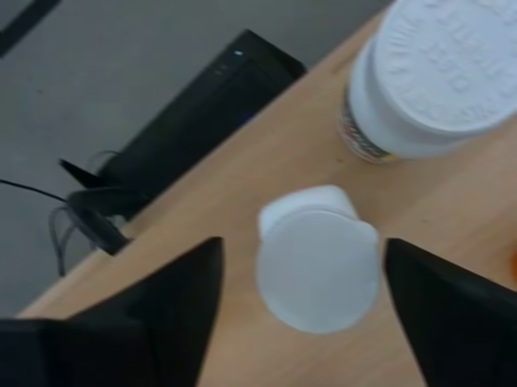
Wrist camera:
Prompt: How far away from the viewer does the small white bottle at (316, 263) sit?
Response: 10 centimeters, roughly.

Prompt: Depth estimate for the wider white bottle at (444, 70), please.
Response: The depth is 9 centimeters.

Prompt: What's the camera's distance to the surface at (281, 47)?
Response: Close to 113 centimeters.

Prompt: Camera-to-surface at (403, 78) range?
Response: Roughly 9 centimeters.

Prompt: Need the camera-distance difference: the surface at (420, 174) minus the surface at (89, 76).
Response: Depth difference is -108 centimeters.

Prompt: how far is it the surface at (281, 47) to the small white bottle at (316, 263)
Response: It's about 114 centimeters.

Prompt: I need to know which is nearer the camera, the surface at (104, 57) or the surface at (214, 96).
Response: The surface at (214, 96) is in front.

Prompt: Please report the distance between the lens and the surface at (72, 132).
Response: About 128 centimeters.

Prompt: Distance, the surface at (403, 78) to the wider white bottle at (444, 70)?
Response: They're about 1 centimeter apart.

